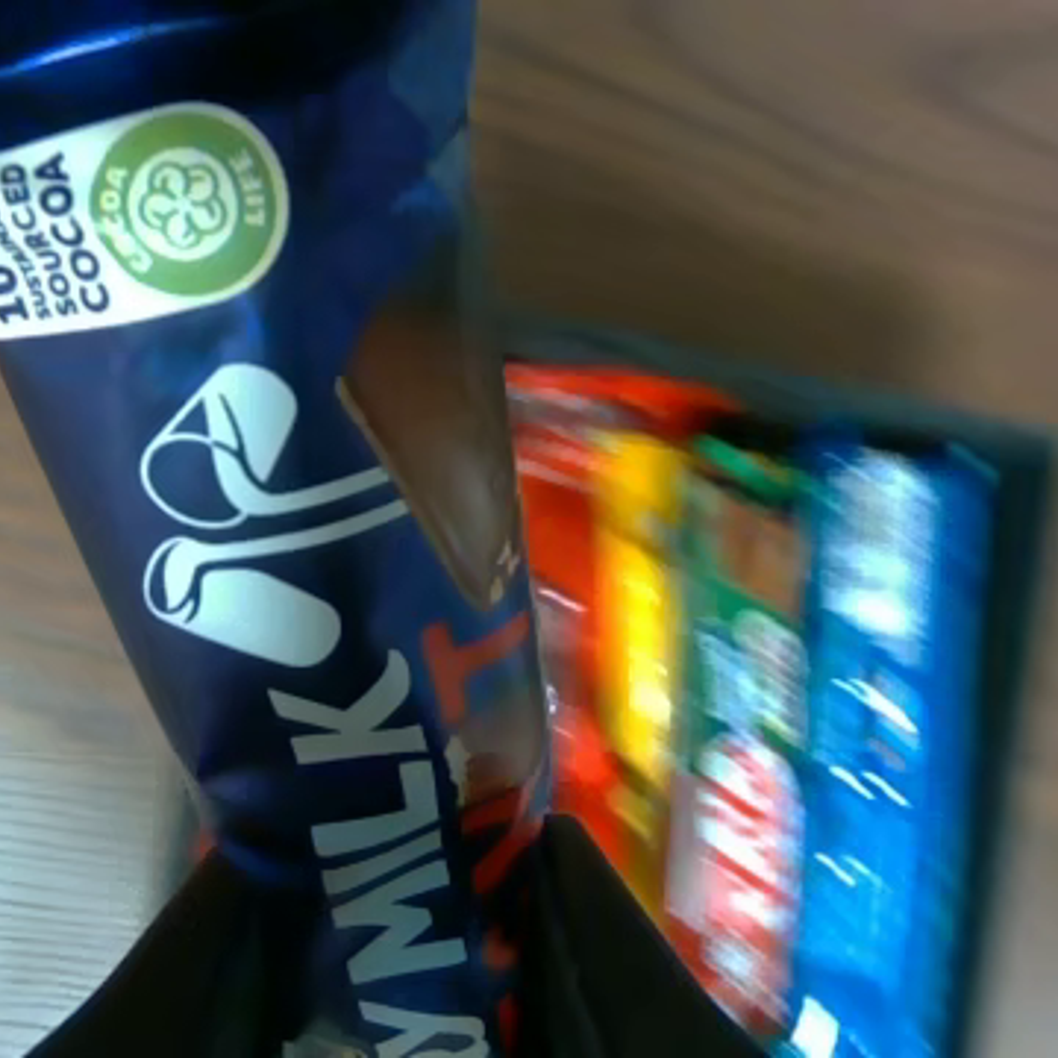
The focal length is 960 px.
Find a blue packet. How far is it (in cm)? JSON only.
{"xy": [900, 527], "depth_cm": 22.8}
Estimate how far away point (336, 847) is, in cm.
7.8
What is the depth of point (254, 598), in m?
0.072
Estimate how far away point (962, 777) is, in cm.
22.4
